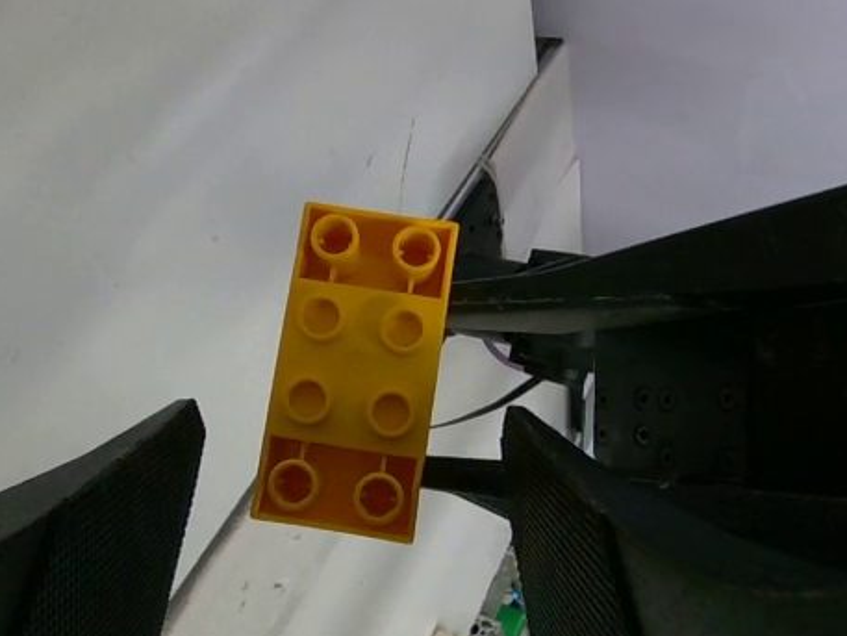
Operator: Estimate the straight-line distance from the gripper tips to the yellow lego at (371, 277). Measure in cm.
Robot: About 2.9 cm.
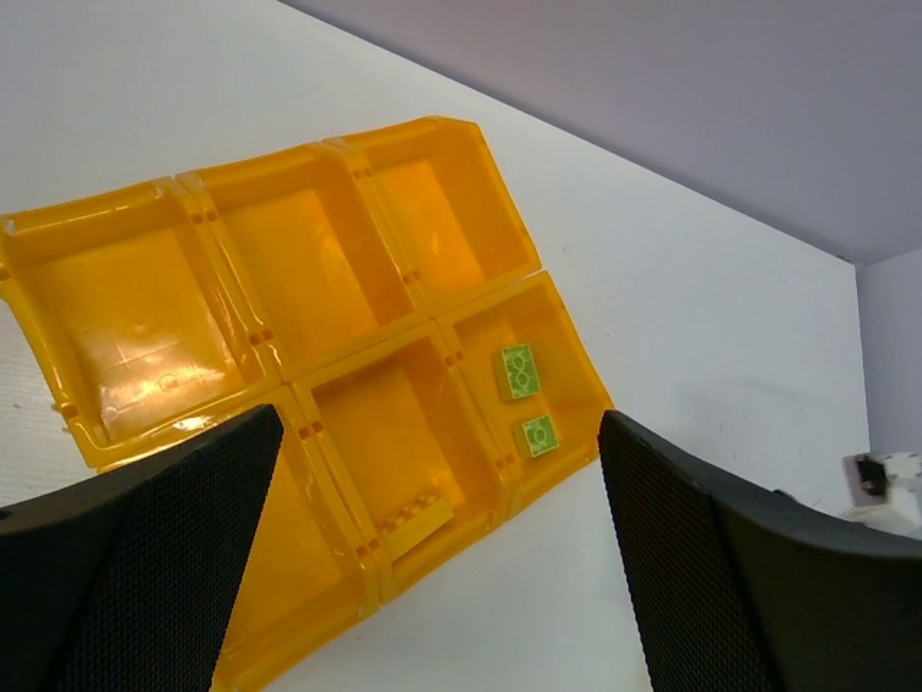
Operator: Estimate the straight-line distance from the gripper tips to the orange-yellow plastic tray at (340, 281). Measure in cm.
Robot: About 35.9 cm.
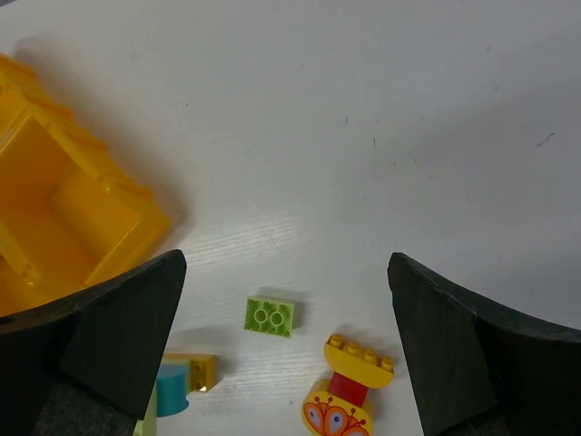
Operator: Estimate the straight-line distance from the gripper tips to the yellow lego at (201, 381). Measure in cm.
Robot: About 25.5 cm.
